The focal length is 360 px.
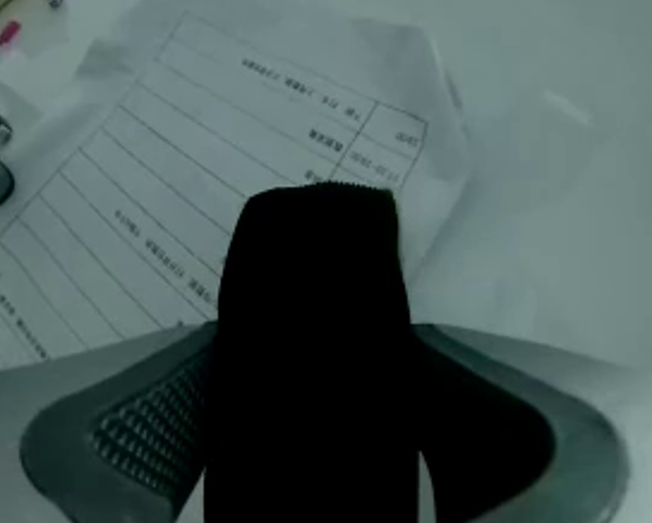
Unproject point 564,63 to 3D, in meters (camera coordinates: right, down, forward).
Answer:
(0.117, -0.086, 0.136)

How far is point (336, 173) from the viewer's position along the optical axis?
0.148 metres

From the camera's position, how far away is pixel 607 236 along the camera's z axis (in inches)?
4.77

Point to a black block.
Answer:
[312,298]

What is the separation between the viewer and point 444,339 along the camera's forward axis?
101 millimetres

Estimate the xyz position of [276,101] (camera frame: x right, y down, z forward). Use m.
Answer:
(-0.024, -0.075, 0.159)

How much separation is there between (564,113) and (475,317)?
96mm

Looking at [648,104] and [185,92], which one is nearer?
[648,104]

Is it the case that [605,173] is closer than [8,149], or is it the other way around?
[605,173]

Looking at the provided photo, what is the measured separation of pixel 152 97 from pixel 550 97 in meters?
0.204

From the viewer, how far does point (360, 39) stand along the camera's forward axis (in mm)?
158

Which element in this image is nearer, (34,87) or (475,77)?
(475,77)

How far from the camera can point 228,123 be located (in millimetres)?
161

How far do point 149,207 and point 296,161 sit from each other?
0.073 metres

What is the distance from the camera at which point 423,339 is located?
0.103 meters

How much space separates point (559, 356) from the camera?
3.15 inches

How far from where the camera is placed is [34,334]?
157mm

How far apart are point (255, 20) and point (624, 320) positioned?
0.229m
